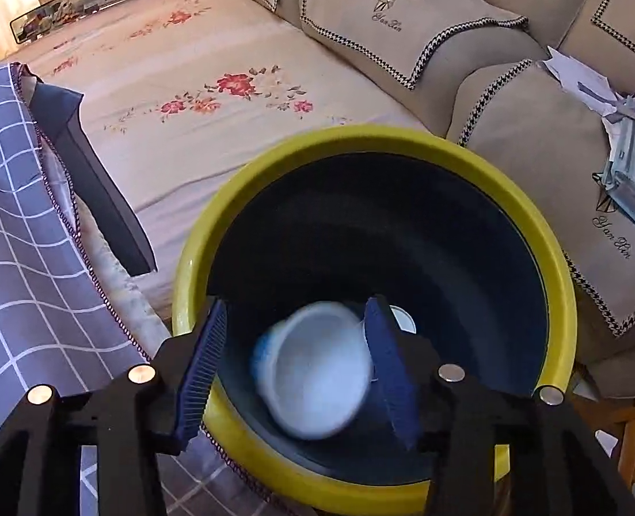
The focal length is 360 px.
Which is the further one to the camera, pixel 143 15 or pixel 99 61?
pixel 143 15

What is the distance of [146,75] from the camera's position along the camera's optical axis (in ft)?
3.354

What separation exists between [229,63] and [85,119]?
0.530 metres

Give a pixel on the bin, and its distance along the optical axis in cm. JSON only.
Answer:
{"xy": [409, 234], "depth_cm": 27.6}

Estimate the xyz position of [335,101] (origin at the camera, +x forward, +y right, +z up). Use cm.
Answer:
(96.0, 5.7, 45.1)

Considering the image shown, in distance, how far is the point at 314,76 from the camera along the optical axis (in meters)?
1.023

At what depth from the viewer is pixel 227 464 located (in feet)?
0.478

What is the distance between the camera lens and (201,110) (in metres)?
0.928

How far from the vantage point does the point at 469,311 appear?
0.847 feet

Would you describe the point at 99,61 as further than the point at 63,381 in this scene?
Yes

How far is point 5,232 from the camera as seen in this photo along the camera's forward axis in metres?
0.139

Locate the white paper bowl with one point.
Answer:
(311,376)

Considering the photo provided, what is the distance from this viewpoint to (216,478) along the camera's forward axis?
0.139 meters

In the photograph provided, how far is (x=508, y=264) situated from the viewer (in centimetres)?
22.7

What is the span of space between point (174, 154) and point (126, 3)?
57.03 inches

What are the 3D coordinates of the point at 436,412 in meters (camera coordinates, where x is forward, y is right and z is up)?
(0.071, 0.027, -0.035)

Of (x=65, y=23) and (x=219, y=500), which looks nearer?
(x=219, y=500)

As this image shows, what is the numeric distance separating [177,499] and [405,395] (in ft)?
0.320

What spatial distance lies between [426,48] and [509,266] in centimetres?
73.7
